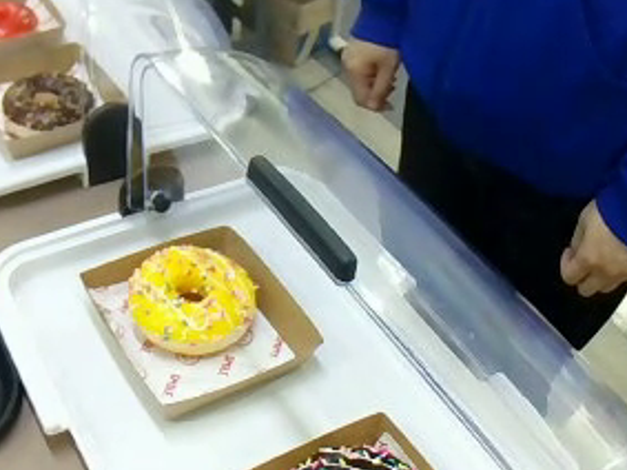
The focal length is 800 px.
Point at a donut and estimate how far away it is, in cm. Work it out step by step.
Position in the image: (193, 298)
Endpoints: (129, 299), (255, 299)
Span in the image = 255 - 129 = 126 px
True span ≈ 9.2 cm
Depth = focal length · true span / span in the image = 800 · 9.2 / 126 = 58.4 cm
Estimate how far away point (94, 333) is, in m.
0.589
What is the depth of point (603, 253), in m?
0.646
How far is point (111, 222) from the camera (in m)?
0.650
